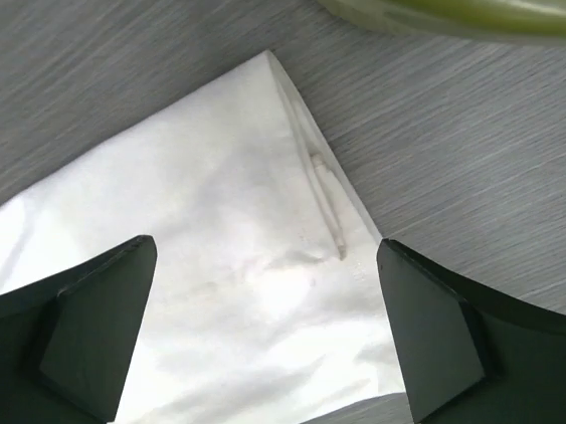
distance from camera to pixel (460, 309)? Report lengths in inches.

Approximately 3.4 in

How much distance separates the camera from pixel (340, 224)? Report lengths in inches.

Approximately 9.0 in

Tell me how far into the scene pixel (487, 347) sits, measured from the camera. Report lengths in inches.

Approximately 3.1 in

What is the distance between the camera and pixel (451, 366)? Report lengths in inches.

Approximately 3.6 in

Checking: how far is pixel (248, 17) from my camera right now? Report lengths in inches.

Approximately 7.9 in

